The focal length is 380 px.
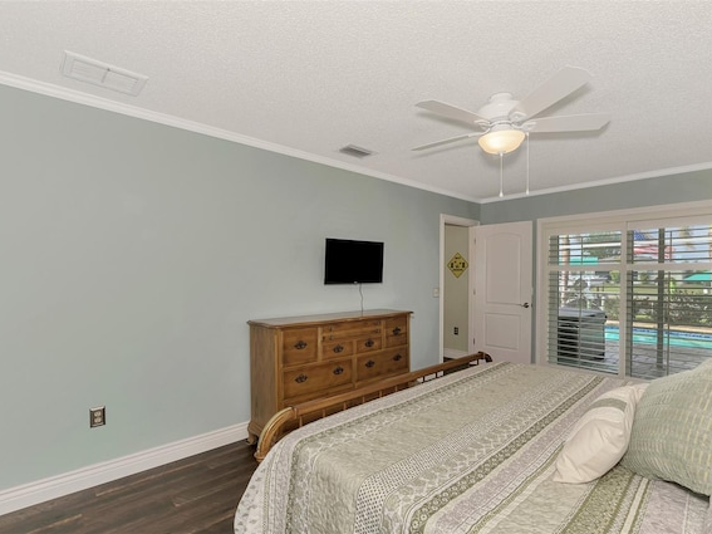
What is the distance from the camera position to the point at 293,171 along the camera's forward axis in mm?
3461

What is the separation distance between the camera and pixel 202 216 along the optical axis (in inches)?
116

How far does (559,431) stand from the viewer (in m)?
1.70

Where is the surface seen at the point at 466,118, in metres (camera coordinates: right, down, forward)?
(0.60, -0.80, 2.05)

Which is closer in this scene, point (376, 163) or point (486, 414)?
point (486, 414)

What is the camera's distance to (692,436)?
1.17 m

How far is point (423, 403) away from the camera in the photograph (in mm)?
2026

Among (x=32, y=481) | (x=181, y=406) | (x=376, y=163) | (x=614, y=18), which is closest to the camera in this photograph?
(x=614, y=18)

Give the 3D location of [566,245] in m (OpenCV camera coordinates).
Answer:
(2.59, -0.26, 4.60)

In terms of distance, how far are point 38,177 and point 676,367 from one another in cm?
561

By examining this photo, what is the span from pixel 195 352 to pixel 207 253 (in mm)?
750

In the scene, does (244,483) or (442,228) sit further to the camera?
(442,228)

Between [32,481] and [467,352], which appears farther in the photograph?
[467,352]

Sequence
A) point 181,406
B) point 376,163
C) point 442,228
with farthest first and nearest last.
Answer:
point 442,228, point 376,163, point 181,406

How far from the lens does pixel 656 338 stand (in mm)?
3937

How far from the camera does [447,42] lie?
179cm

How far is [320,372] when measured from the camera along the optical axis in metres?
3.17

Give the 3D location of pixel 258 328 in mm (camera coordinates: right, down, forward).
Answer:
(-779, 492, 3090)

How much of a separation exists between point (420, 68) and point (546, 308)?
12.3ft

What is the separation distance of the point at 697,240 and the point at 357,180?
3.47 meters

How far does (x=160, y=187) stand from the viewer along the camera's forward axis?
108 inches

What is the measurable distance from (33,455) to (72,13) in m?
2.36

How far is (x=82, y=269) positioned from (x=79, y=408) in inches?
34.1
